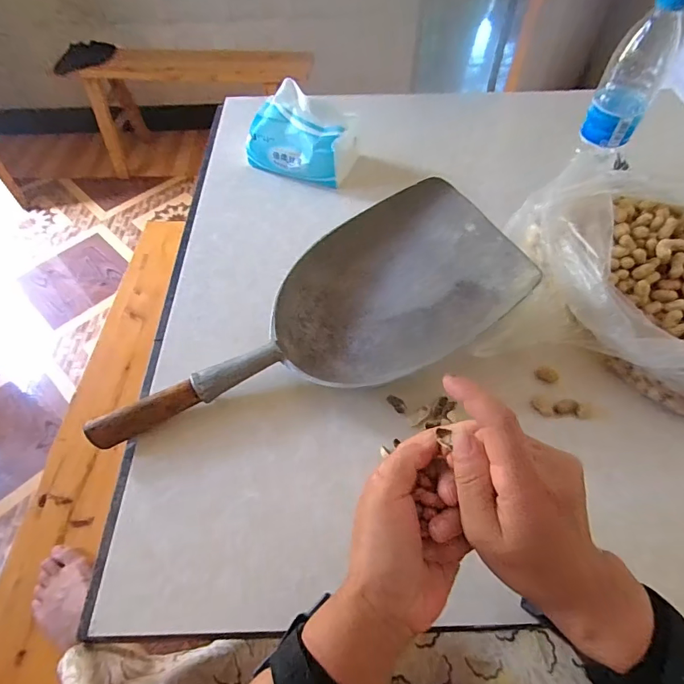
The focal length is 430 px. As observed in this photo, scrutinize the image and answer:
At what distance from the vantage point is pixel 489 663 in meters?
0.515

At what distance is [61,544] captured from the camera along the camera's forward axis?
0.638 meters

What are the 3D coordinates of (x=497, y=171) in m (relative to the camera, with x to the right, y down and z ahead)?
(0.233, -0.256, 0.650)

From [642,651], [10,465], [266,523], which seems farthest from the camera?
[10,465]

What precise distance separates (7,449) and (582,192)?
1391mm

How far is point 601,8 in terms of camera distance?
127.7 cm

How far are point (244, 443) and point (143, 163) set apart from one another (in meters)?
1.643

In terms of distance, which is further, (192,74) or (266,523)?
(192,74)

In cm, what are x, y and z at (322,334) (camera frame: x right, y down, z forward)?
(-2.1, -0.8, 46.8)

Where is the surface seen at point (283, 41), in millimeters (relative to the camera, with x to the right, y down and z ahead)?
(-215, -1097, 1581)

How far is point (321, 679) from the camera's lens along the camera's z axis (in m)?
0.231

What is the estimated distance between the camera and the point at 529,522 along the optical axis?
9.02 inches

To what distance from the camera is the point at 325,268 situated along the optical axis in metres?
0.478

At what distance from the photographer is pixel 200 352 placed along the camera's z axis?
1.478ft

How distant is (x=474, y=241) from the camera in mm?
444

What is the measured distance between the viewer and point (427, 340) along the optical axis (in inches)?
16.93

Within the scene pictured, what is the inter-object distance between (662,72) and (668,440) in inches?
16.34

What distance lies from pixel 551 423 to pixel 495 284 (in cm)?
14.3

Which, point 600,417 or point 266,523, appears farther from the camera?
point 600,417

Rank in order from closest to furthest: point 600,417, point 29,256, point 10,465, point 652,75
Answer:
1. point 600,417
2. point 652,75
3. point 10,465
4. point 29,256

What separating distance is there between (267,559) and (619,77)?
639 millimetres

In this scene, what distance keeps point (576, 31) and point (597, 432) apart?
1416 mm

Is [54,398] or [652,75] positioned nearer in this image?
[652,75]
